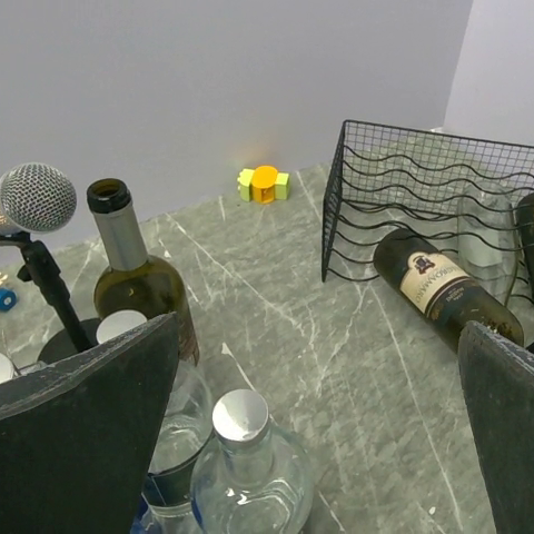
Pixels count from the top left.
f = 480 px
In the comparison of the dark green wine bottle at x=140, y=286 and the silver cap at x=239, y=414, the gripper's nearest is the silver cap.
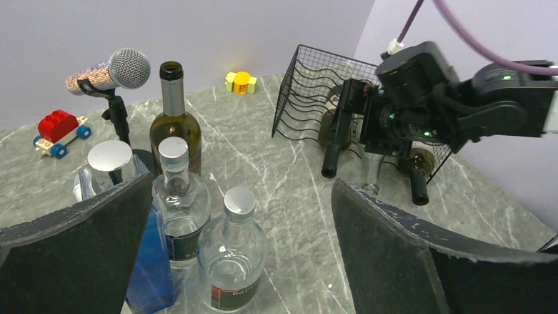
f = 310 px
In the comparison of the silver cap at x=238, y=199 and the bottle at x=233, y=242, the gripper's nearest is the silver cap.
